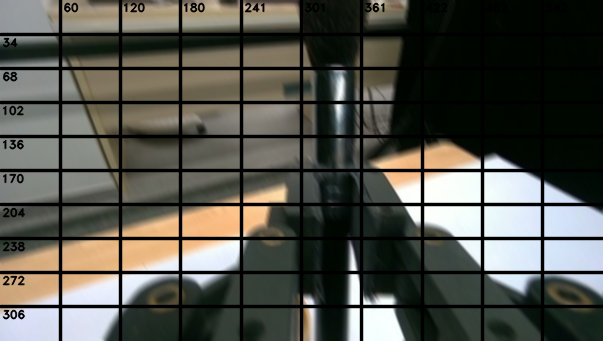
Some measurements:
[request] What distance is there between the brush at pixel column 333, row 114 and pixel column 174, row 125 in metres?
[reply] 1.80
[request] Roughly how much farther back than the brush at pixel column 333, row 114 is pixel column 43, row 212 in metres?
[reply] 1.19
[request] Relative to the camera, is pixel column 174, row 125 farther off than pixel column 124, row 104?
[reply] Yes.
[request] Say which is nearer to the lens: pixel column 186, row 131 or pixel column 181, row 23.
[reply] pixel column 181, row 23
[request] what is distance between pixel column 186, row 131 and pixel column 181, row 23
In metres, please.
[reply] 0.89
